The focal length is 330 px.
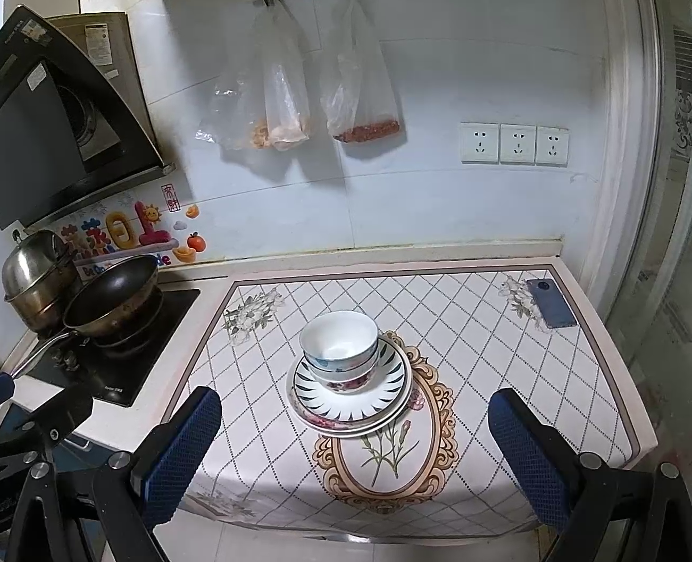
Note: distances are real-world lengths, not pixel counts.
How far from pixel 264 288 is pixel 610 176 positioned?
852mm

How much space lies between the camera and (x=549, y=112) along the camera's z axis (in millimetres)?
544

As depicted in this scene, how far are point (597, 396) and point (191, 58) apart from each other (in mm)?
1035

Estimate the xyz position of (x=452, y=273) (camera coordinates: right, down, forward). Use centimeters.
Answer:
(25.0, -1.9, 75.0)

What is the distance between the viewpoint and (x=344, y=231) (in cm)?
79.3

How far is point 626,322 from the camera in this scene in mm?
557

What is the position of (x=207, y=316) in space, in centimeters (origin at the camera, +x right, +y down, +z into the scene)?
(-34.0, 8.5, 75.9)

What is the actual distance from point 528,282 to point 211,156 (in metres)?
0.796

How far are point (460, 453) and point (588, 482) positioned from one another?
16.20 inches

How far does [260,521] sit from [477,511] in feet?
1.449

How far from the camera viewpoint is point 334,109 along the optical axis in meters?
0.575

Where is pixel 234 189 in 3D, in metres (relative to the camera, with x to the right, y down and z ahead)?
(-0.270, -0.225, 0.749)

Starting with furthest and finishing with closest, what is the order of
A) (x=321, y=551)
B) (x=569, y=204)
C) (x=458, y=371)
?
(x=321, y=551) > (x=569, y=204) > (x=458, y=371)

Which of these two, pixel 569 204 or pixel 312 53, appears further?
pixel 569 204

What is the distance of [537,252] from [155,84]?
1030 millimetres

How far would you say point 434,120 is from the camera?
60.7 centimetres

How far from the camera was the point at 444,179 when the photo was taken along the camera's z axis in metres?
0.684

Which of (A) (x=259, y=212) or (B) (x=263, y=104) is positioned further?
(A) (x=259, y=212)

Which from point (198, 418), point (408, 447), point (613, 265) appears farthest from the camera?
point (613, 265)

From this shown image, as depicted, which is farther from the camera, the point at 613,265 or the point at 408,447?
the point at 613,265

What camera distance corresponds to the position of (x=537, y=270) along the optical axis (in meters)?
0.704

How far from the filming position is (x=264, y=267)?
2.843ft

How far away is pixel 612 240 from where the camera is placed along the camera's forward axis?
547 millimetres
